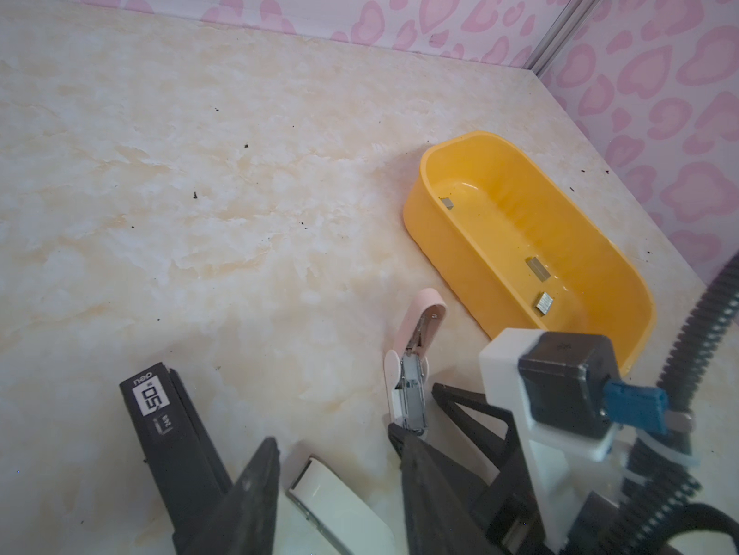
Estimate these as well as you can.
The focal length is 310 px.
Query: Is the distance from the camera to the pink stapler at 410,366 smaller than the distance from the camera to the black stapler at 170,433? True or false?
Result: false
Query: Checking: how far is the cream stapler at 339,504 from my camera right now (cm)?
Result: ~17.8 cm
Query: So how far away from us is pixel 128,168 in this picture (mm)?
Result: ~257 mm
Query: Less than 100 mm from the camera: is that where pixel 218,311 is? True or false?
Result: false
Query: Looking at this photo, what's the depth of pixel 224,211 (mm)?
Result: ~273 mm
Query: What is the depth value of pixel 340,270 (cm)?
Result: ~29.0 cm
